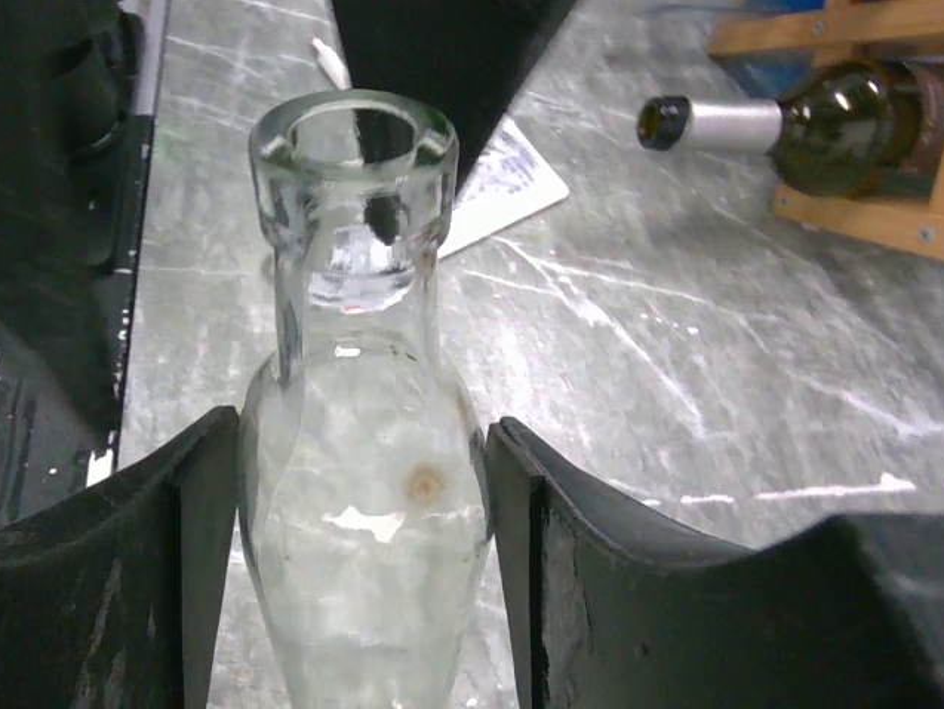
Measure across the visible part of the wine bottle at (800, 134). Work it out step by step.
Physical size ≈ 5.8 cm
Edges: (800, 82), (800, 190)
Apparent size = 190 - 82 = 108 px
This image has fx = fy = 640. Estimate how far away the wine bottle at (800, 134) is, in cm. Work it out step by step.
Depth = focal length × physical size / apparent size = 640 × 5.8 / 108 = 34.4 cm
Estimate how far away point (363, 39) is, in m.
0.135
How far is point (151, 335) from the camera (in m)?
0.343
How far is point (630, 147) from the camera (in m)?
0.444
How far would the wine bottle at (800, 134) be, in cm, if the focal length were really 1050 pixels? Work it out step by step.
Depth = focal length × physical size / apparent size = 1050 × 5.8 / 108 = 56.4 cm
